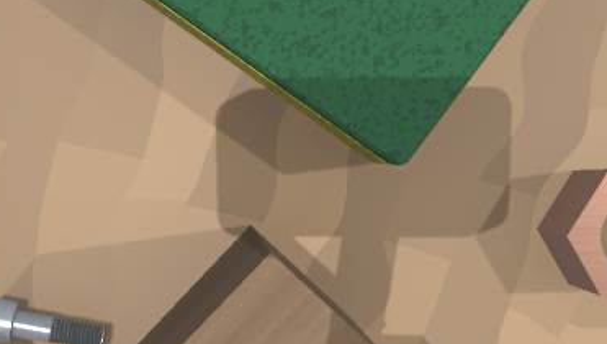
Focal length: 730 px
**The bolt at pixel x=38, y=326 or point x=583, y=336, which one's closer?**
Closer: the bolt at pixel x=38, y=326

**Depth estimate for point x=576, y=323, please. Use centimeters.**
It's about 22.5 centimeters away.

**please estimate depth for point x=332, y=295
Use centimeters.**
Depth: 21.4 centimeters.

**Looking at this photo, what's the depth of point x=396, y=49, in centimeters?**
That's 18.8 centimeters.

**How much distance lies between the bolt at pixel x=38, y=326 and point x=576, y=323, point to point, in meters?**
Best guess: 0.154 meters.

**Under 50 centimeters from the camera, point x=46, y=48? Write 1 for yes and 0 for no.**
1

